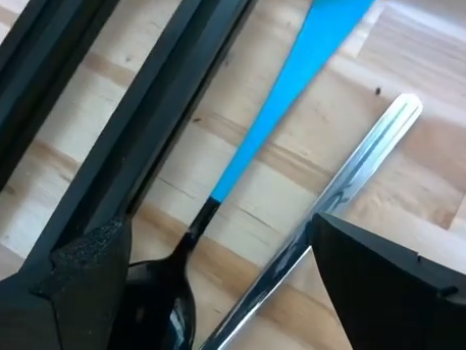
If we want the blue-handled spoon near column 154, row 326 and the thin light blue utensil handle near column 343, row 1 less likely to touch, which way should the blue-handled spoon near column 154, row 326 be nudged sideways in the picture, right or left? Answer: left
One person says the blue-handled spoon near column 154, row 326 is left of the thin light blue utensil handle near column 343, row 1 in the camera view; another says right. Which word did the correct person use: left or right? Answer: left
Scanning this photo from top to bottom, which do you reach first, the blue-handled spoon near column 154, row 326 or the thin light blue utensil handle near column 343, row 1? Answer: the thin light blue utensil handle
